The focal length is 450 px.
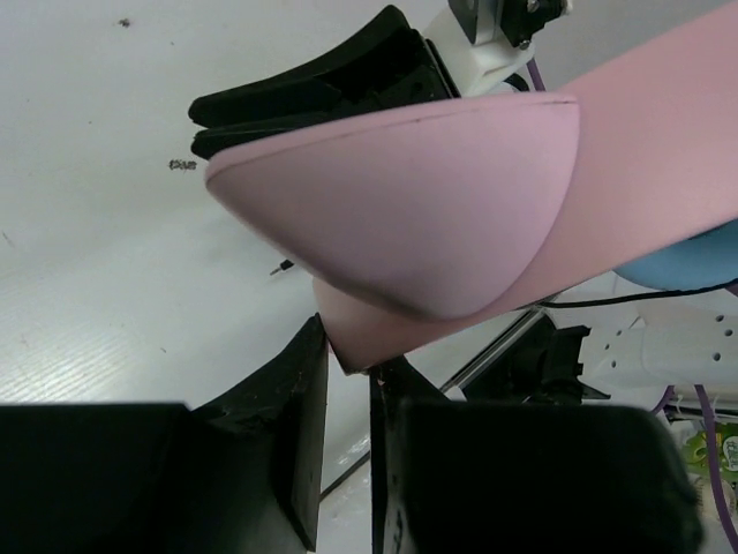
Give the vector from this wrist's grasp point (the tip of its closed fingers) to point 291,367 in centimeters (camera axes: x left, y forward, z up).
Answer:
(1.2, -4.6, -0.3)

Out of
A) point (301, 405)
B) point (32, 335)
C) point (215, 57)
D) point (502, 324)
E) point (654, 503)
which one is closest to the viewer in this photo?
point (654, 503)

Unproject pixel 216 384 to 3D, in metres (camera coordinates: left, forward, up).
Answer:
(0.157, 0.464, -0.106)

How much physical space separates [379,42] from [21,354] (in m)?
0.399

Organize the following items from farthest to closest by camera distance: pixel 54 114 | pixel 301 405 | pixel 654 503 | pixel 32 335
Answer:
pixel 54 114, pixel 32 335, pixel 301 405, pixel 654 503

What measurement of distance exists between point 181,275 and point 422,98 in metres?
0.348

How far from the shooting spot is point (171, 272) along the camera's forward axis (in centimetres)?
46.3

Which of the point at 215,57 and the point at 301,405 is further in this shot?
the point at 215,57

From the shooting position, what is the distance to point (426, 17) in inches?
27.26

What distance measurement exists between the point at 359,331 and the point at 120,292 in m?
0.397

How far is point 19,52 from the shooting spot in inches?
17.17

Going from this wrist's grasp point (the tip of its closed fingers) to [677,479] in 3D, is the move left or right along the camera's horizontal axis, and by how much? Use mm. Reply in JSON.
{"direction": "right", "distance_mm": 27}

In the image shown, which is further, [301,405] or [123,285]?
[123,285]

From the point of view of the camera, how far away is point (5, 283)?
39.8cm

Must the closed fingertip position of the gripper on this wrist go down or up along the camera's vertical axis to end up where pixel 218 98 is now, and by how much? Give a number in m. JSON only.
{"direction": "up", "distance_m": 0.109}

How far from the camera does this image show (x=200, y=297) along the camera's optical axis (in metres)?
0.472

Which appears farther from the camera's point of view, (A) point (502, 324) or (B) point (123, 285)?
(A) point (502, 324)

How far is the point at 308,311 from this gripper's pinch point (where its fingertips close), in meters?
0.380

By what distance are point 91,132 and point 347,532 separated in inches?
19.59

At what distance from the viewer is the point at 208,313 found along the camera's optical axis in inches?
18.61

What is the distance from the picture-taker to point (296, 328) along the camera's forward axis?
514 millimetres

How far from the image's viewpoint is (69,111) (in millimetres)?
447

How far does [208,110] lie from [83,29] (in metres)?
0.365

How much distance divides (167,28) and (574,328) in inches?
23.46

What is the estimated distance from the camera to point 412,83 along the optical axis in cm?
21.5

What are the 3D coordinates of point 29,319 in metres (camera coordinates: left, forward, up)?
(0.304, 0.401, -0.034)

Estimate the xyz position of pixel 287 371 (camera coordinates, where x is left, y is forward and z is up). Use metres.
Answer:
(0.018, 0.101, -0.020)
